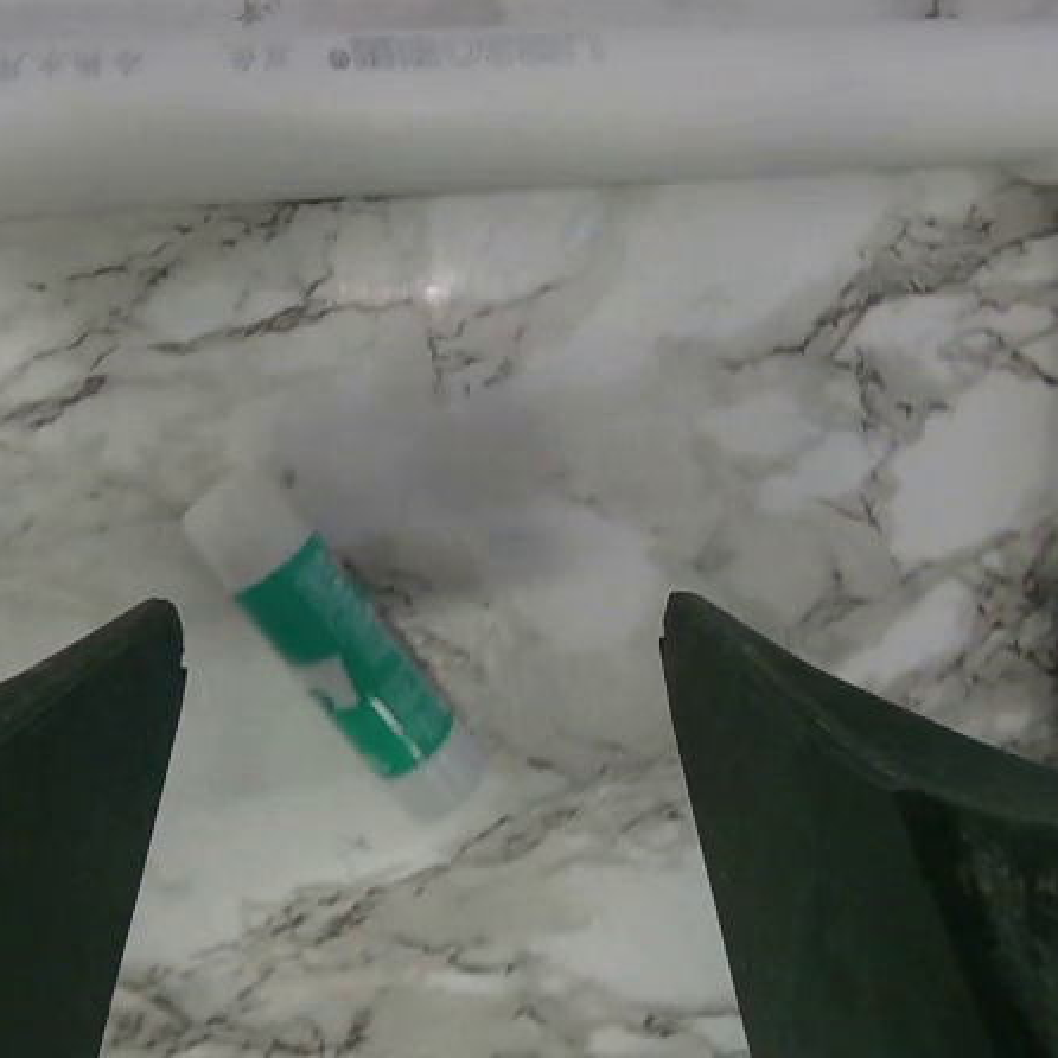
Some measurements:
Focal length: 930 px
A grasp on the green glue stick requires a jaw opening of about 2 cm.
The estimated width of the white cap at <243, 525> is 2 cm.
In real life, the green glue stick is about 8 cm long.
